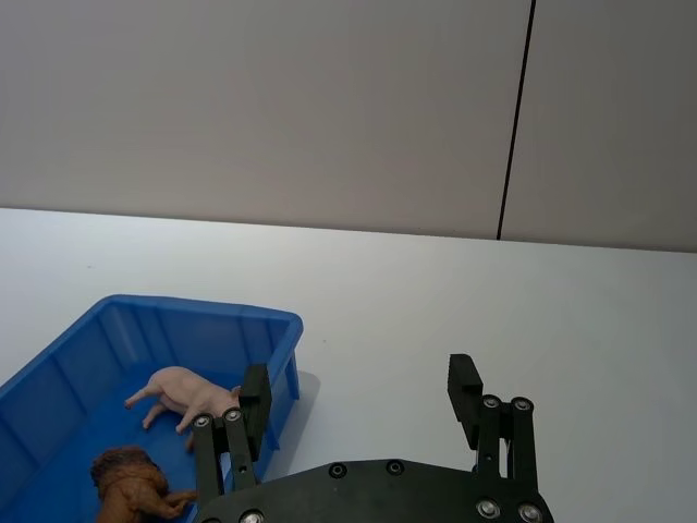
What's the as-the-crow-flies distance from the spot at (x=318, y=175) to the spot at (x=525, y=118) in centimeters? around 25.2 centimetres
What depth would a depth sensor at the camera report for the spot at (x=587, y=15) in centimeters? around 39.9 centimetres
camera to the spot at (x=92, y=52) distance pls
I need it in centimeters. around 52.9 centimetres
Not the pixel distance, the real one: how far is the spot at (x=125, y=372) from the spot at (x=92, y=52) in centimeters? around 40.8 centimetres
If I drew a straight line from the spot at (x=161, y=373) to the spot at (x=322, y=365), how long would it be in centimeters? around 13.3 centimetres
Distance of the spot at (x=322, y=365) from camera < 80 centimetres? yes
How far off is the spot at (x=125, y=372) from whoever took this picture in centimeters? around 37.7 centimetres
